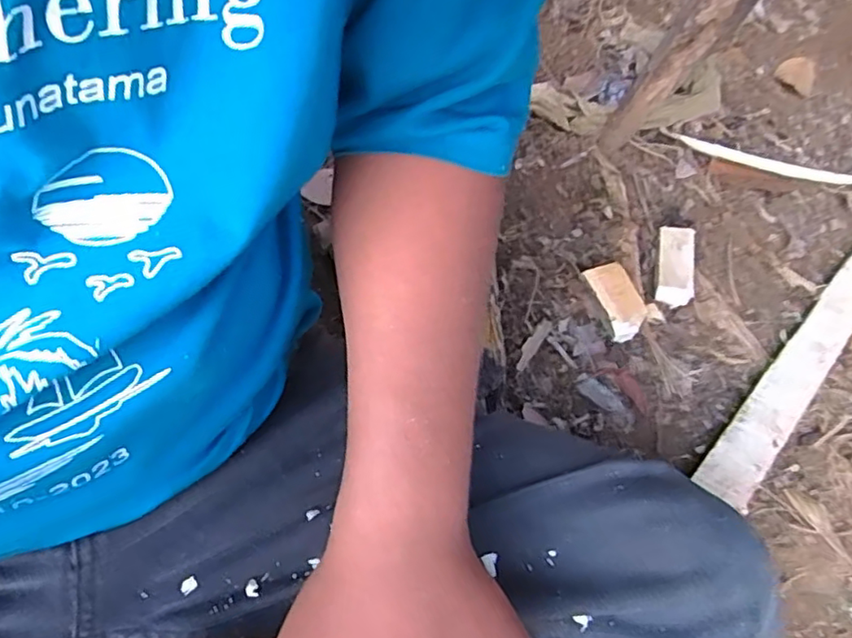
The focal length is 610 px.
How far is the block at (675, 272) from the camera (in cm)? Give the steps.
Opposite edges: (678, 226), (673, 309)
True span ~ 9.6 cm
Span in pixels = sqrt((678 - 673)**2 + (309 - 226)**2) = 83 px
Depth = focal length * true span / span in pixels = 610 * 9.6 / 83 = 70.6 cm
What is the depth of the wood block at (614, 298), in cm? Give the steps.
Opposite edges: (598, 266), (634, 337)
True span ~ 8.8 cm
Span in pixels = sqrt((634 - 598)**2 + (337 - 266)**2) = 80 px
Depth = focal length * true span / span in pixels = 610 * 8.8 / 80 = 67.1 cm
